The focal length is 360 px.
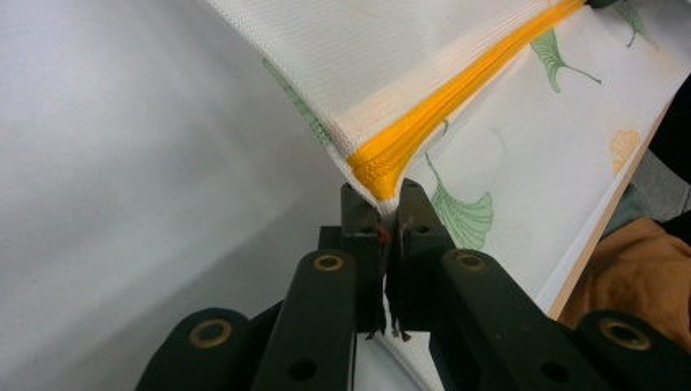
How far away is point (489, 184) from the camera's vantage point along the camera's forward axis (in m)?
0.16

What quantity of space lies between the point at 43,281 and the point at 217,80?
0.08m

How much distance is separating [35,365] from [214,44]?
0.342ft

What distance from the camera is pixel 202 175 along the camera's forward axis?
4.43 inches

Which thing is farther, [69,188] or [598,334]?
[69,188]

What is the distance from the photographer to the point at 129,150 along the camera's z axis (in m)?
0.11

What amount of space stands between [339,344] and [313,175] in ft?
0.26

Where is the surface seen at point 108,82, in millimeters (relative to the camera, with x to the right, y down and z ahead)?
(-75, -36, 110)

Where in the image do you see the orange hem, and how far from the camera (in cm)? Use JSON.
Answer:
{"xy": [444, 101], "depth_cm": 15.4}

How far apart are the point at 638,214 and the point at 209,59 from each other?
0.49 metres

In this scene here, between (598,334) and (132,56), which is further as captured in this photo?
(132,56)

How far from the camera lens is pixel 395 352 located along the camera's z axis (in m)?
0.10

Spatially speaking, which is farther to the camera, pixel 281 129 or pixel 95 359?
pixel 281 129

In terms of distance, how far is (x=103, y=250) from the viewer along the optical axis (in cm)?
9.7

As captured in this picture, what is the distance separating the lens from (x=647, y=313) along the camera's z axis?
26.4 cm

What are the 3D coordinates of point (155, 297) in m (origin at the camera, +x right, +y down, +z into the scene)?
(-0.052, 0.028, 0.096)

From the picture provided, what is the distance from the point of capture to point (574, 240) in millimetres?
171

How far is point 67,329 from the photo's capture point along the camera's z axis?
0.288ft
